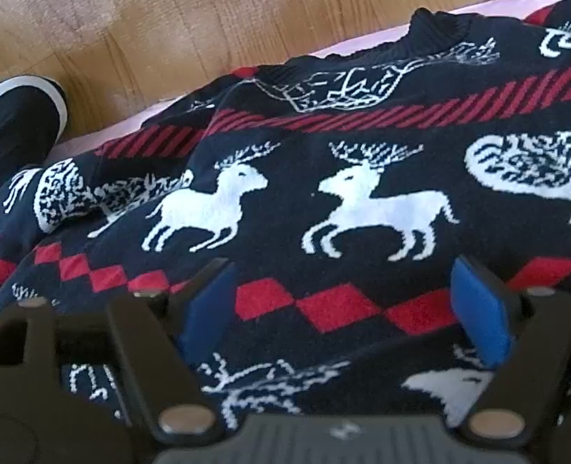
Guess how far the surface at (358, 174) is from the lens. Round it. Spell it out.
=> eighteen centimetres
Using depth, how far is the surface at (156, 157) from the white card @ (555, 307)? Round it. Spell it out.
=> not in this picture
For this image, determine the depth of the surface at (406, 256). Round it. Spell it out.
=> fifteen centimetres
